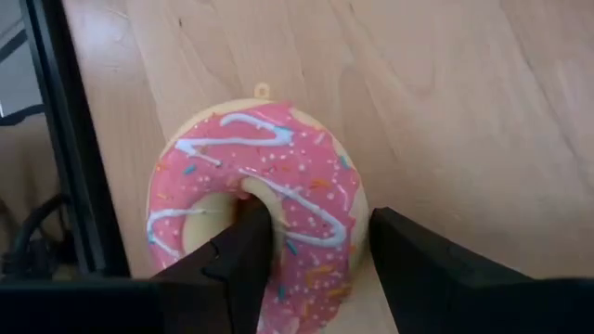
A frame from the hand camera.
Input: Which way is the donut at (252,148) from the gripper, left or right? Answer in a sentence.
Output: Relative to the end effector, the donut at (252,148) falls on the left.
